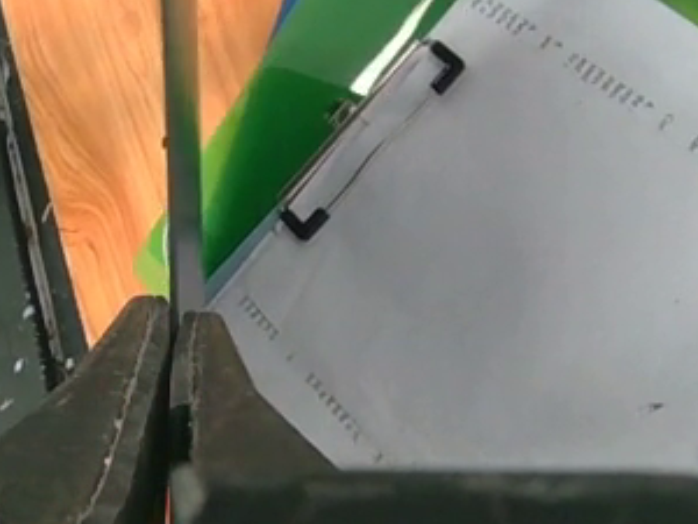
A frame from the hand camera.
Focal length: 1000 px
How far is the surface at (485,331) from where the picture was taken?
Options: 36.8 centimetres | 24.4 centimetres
36.8 centimetres

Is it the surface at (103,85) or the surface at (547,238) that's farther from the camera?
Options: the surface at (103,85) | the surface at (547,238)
the surface at (103,85)

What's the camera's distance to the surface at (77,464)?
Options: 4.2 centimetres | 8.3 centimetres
8.3 centimetres

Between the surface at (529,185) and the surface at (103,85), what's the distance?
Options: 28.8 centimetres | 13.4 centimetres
28.8 centimetres

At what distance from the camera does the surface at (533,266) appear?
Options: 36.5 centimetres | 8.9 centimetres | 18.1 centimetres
36.5 centimetres

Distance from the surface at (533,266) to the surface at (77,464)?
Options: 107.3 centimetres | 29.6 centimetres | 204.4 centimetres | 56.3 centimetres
29.6 centimetres

